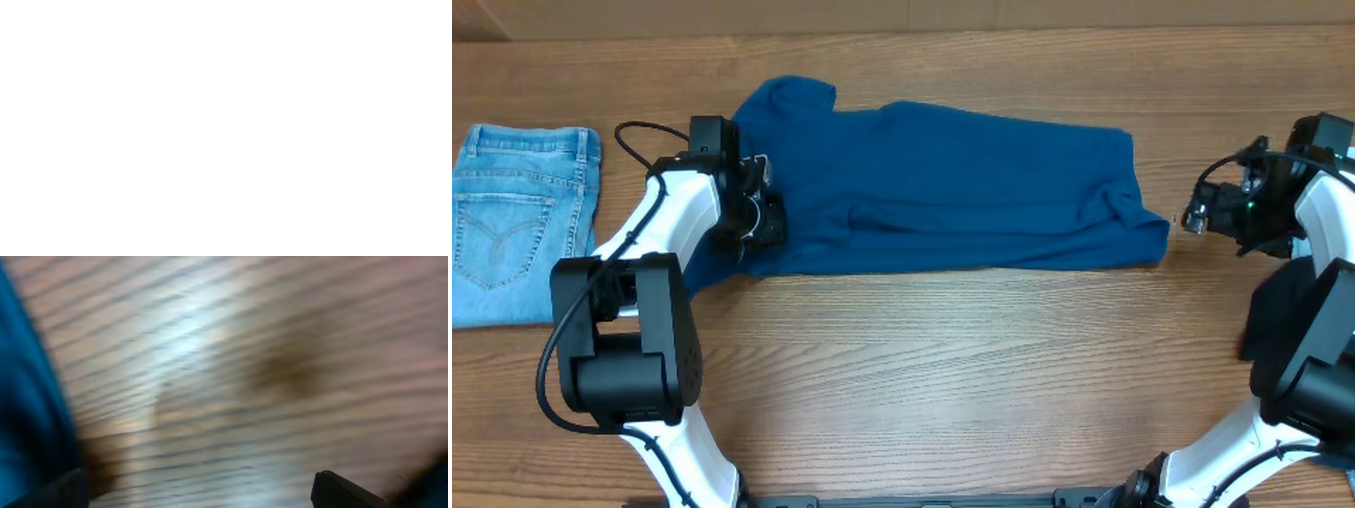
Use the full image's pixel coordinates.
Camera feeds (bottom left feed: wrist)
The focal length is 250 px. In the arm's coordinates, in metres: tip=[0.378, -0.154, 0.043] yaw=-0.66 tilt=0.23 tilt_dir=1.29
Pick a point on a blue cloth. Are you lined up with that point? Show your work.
Blue cloth: at (4, 401)
Going straight down, the gripper lands at: (208, 434)
Gap right in the image ~ -0.128 m
Gap up in the image ~ 0.015 m
Image right, in the arm's axes = (cos(yaw), sin(yaw)) = (cos(-0.66), sin(-0.66)) = (0.790, -0.613)
Image up, in the arm's axes = (-sin(yaw), cos(yaw)) = (0.613, 0.790)
Move = gap right * image right + gap up * image up = -0.128 * (0.790, -0.613) + 0.015 * (0.613, 0.790) = (-0.092, 0.090) m
New position = tip + move = (0.378, -0.154) + (-0.092, 0.090) = (0.286, -0.064) m
Distance to move = sqrt((-0.092)**2 + 0.090**2) = 0.129 m
Lined up (within 0.02 m)? 0.129 >= 0.02, so no
